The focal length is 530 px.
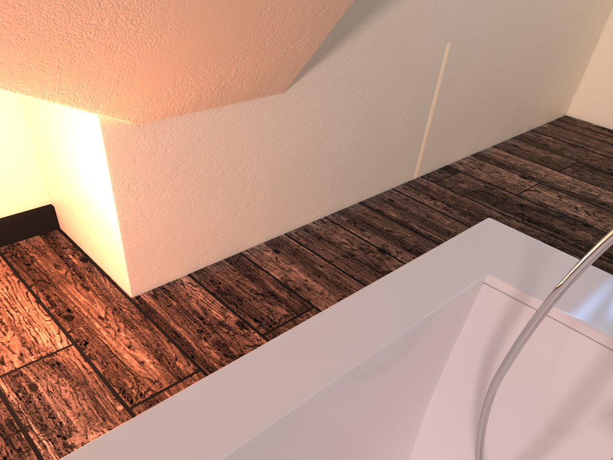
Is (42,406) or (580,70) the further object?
(580,70)

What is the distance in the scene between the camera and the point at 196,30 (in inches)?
43.0

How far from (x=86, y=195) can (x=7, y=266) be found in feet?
1.41

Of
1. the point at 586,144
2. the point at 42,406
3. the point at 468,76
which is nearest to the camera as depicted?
the point at 42,406

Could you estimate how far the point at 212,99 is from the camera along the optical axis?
1.42m

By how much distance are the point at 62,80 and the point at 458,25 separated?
5.26ft

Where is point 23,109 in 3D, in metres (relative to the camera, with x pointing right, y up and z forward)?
(-0.89, 0.44, 1.66)

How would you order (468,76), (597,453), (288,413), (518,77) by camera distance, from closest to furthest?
(288,413), (597,453), (468,76), (518,77)

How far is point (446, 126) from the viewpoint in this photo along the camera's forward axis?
2422 millimetres

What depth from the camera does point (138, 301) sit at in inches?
64.5

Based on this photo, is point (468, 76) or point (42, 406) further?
point (468, 76)

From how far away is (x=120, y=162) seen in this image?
1.36 metres

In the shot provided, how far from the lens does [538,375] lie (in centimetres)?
72

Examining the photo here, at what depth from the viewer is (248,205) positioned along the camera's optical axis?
5.86 feet

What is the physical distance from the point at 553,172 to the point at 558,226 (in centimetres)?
57

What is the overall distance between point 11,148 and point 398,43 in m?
1.35

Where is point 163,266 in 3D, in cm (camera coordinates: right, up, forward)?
(-45, -5, 167)

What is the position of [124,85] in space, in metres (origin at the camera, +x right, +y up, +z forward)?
(-0.39, 0.36, 1.15)

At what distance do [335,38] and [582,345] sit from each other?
1.29 meters

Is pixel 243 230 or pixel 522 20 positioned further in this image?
pixel 522 20

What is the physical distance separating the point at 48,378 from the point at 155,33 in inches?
35.8

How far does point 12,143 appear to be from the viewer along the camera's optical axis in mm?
1688

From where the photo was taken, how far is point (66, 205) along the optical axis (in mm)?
1756
